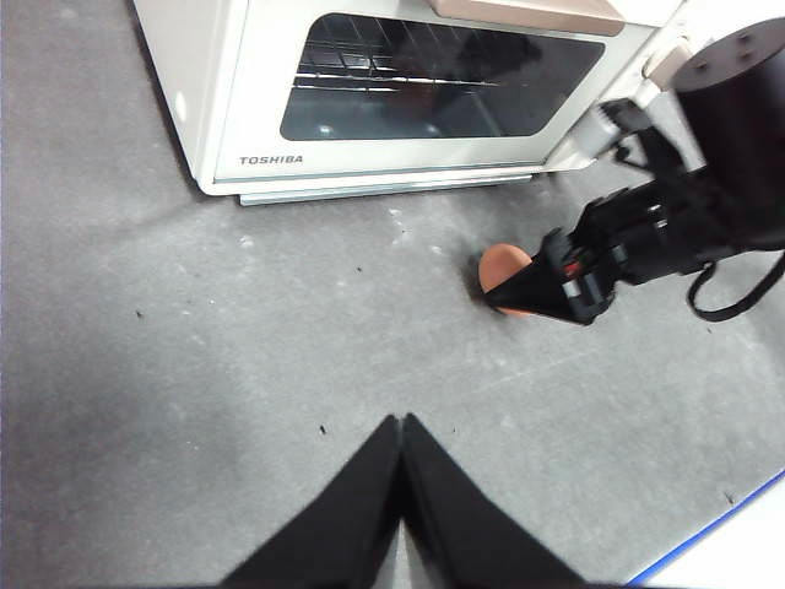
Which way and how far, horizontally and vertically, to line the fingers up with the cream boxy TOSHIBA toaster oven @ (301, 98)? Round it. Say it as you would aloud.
left six centimetres / up six centimetres
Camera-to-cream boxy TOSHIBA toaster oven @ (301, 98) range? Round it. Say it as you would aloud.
thirty-one centimetres
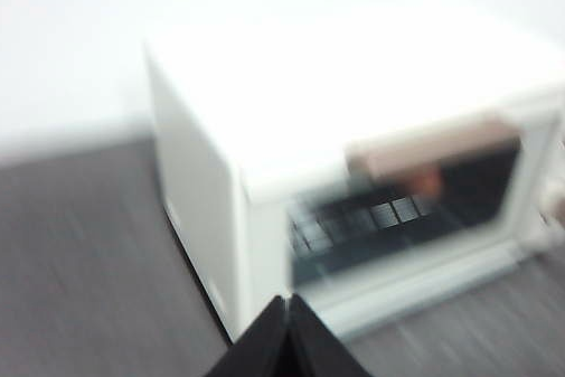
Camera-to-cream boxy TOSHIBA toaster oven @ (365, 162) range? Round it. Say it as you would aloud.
thirty-three centimetres
